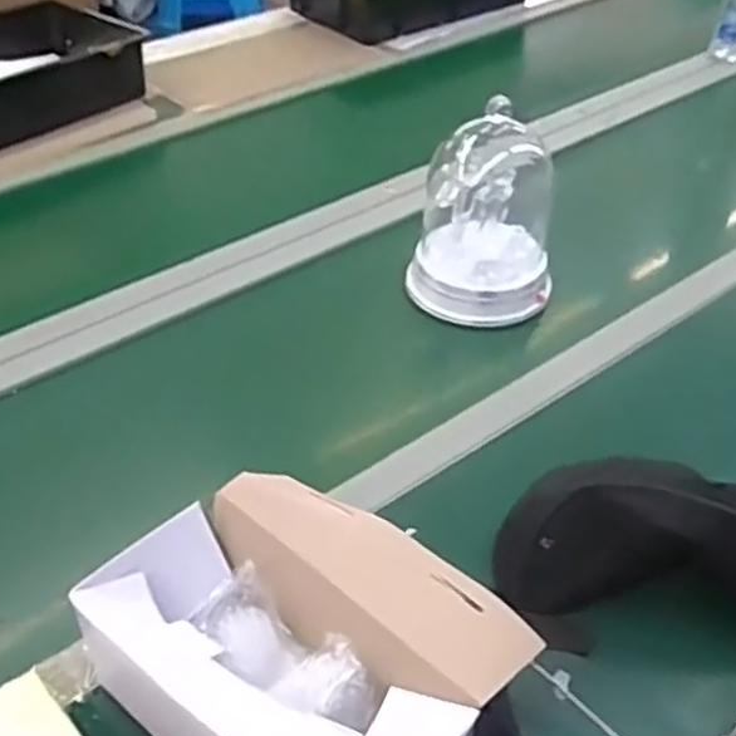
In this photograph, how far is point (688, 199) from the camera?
1572mm

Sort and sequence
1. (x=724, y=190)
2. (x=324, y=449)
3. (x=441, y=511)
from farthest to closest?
(x=724, y=190) → (x=324, y=449) → (x=441, y=511)

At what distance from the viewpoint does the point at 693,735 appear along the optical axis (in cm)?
57.0

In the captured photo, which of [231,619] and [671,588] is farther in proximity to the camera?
[671,588]

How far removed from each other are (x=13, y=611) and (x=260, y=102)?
83.2cm

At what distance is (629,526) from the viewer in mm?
633

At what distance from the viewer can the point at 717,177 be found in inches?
61.61

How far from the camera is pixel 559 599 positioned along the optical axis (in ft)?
2.095

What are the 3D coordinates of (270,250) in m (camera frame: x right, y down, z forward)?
(-0.116, -0.137, 1.051)

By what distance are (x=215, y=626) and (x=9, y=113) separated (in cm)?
94.0

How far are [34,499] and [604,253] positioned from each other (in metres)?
1.057

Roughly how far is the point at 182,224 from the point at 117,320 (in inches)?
20.47

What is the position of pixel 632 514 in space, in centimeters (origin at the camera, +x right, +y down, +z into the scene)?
(19.0, 10.7, 63.1)

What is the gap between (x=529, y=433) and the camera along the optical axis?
790 millimetres

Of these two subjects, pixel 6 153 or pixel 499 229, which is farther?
pixel 6 153

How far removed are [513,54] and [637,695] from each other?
1.274 metres

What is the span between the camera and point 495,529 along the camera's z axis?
27.91 inches

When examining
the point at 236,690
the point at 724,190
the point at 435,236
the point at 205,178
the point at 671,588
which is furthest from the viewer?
the point at 724,190

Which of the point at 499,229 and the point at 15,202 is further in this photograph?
the point at 15,202

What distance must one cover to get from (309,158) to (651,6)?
859 mm

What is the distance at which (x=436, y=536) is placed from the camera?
27.66 inches

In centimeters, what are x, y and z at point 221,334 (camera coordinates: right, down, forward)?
(-17.8, -3.9, 106.2)

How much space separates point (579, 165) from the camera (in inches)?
59.18
